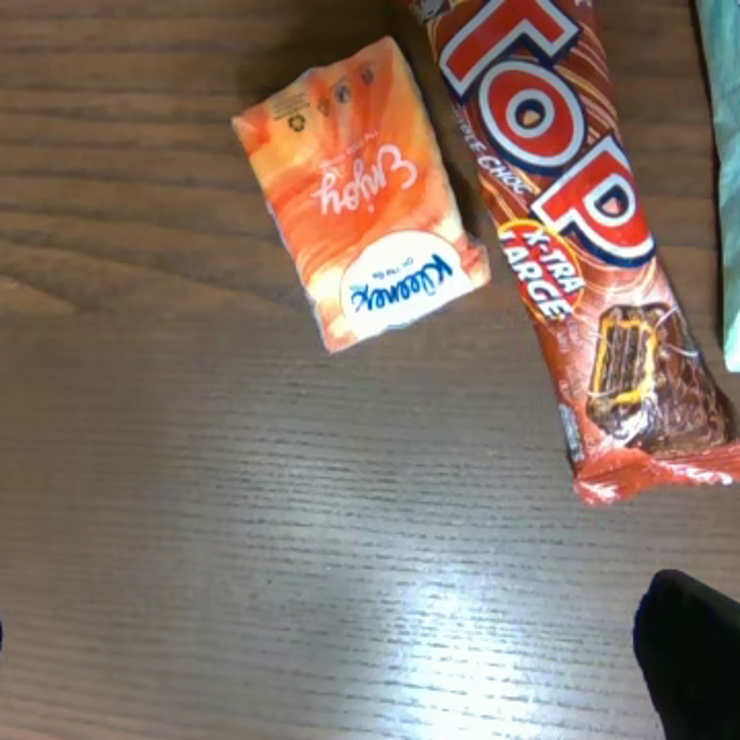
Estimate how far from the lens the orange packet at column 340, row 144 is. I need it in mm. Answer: 183 millimetres
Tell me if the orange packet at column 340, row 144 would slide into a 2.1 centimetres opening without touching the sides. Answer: nope
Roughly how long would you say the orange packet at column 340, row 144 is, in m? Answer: 0.074 metres
